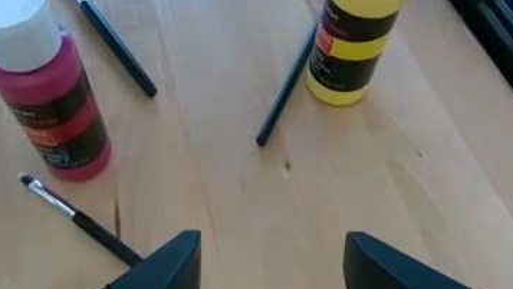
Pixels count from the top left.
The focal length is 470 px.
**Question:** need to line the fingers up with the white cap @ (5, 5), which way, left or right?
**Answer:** left

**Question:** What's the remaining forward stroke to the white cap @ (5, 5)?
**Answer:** 6.3cm

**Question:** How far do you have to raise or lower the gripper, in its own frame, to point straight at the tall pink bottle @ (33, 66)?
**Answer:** up: 3.4cm

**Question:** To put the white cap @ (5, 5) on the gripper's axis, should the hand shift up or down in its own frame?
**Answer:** up

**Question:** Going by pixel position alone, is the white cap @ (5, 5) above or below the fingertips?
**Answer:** above

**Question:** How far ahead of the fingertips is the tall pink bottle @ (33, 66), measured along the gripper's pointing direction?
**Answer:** 6.8cm

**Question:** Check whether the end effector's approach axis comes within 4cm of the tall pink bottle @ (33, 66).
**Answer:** nope

